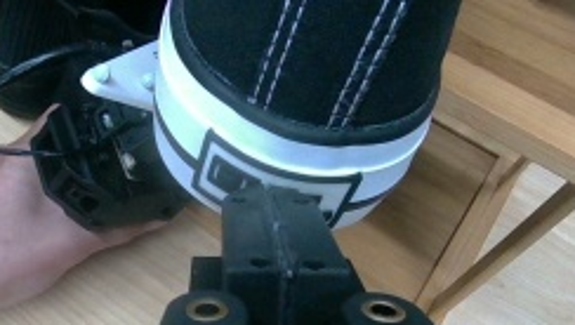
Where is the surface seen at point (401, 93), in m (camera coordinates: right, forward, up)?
(0.029, 0.140, 0.018)

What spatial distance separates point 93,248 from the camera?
27.2 centimetres

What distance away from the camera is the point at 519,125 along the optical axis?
7.19 inches

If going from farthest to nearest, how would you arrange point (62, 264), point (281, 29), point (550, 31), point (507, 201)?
1. point (507, 201)
2. point (62, 264)
3. point (550, 31)
4. point (281, 29)

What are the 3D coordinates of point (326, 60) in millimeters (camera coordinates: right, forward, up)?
(9, 131, 25)

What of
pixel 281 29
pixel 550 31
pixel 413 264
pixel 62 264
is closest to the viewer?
pixel 281 29

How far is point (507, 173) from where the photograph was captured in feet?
1.41

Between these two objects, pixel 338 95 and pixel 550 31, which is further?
pixel 550 31

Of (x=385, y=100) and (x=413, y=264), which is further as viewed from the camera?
(x=413, y=264)

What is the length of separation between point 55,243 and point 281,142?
175 mm

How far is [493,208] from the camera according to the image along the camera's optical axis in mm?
405

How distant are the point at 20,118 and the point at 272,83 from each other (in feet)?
1.01

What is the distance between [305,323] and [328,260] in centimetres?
1.1

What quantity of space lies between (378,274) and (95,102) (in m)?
0.21

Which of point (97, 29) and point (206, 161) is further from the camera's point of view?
point (97, 29)

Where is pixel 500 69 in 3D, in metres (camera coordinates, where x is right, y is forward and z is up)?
(0.078, 0.208, 0.034)

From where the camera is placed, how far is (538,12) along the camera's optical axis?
239 millimetres

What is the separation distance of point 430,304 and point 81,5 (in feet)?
0.91

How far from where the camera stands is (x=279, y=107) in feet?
0.45

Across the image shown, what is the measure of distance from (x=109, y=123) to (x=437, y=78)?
0.538 ft

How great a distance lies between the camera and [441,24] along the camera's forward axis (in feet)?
0.44

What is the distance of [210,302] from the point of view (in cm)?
7.4

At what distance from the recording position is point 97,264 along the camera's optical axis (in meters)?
0.31
